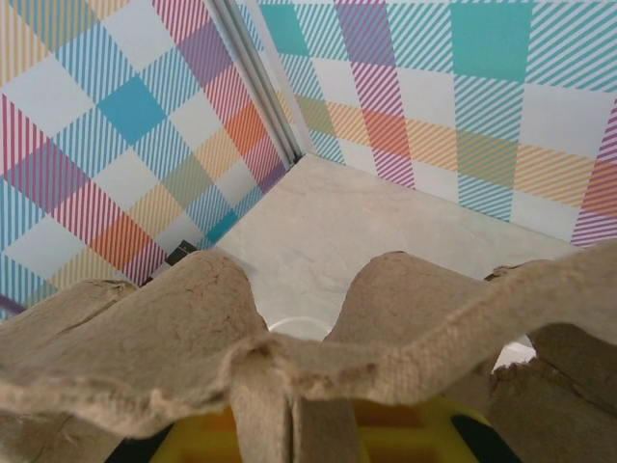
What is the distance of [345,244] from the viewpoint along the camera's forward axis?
2.279 ft

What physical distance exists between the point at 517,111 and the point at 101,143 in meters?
0.624

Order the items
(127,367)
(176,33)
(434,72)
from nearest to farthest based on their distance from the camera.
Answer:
(127,367) → (434,72) → (176,33)

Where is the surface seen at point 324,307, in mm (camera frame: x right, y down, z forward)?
(34, 123, 629)

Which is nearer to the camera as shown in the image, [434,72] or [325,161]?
[434,72]

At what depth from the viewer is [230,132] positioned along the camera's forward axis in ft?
2.646

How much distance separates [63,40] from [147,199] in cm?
28.7

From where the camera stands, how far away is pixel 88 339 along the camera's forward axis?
0.184ft

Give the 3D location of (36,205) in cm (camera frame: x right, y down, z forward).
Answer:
(-42.4, -4.3, 59.5)

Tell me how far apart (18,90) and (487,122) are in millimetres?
647

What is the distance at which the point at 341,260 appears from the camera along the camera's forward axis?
0.675 metres

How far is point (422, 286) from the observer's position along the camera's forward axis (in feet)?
0.223

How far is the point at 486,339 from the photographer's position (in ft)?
0.167

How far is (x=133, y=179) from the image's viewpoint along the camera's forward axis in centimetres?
69.3

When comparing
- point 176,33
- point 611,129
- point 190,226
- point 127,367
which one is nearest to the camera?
point 127,367

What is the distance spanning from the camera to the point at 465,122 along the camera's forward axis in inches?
20.74

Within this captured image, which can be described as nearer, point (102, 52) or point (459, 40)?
point (459, 40)

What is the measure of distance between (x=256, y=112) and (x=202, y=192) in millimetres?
213

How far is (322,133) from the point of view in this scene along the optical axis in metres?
0.799

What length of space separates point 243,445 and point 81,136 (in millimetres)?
678

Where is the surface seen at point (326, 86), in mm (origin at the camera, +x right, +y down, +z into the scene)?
(40, -262, 676)

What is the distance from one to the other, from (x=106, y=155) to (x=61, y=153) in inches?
2.69

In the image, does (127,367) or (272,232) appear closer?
(127,367)
